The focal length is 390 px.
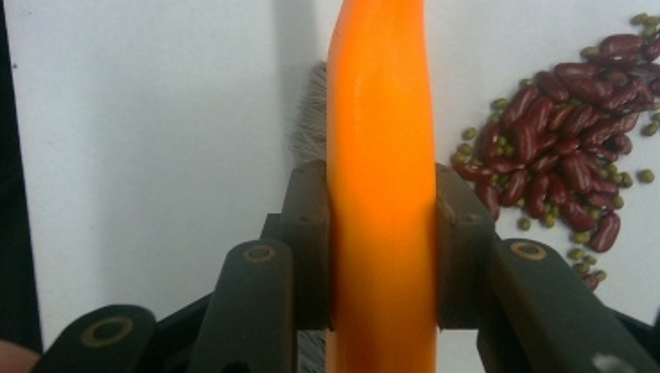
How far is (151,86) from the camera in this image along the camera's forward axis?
0.481 feet

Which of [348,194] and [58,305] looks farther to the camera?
[58,305]

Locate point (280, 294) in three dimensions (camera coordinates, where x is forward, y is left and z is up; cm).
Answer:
(6.1, 0.8, -1.7)

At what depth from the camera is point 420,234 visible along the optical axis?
8.1cm

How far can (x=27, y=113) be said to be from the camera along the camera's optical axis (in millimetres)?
145

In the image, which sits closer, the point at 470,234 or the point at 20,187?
the point at 470,234

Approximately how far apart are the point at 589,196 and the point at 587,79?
0.04m

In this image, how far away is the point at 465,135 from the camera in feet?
0.48

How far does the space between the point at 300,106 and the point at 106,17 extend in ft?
0.26

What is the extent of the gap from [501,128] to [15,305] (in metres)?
0.19

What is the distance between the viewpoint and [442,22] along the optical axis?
0.15 m

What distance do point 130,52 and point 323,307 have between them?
12.5 cm

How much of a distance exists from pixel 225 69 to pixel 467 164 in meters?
0.10

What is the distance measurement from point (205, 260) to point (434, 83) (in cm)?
10.8

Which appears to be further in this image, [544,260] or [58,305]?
[58,305]

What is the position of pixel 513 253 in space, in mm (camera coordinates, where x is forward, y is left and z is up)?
(70, -34, -12)

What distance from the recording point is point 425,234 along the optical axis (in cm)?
8.1

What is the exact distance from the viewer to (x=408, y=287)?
0.08 m

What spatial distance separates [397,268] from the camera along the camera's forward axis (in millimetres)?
79

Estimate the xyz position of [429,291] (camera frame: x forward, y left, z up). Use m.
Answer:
(0.080, -0.021, -0.022)

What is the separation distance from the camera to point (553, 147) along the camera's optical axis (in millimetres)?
144
